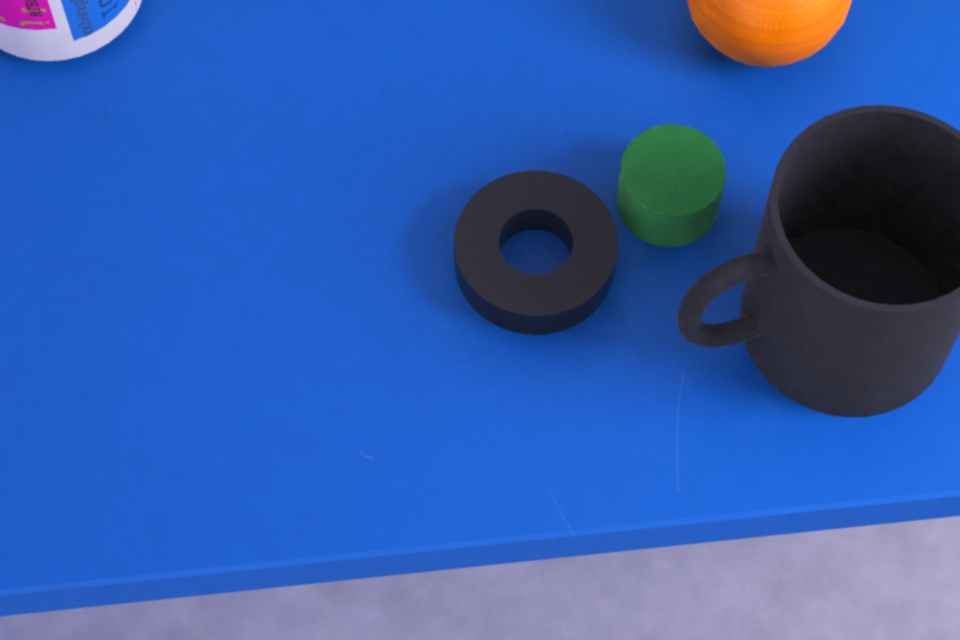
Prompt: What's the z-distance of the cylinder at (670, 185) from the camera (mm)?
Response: ~890 mm.

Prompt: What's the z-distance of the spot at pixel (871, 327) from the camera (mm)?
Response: ~797 mm.

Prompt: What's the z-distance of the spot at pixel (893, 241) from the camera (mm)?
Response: ~906 mm.

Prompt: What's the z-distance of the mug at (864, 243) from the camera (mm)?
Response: ~907 mm.

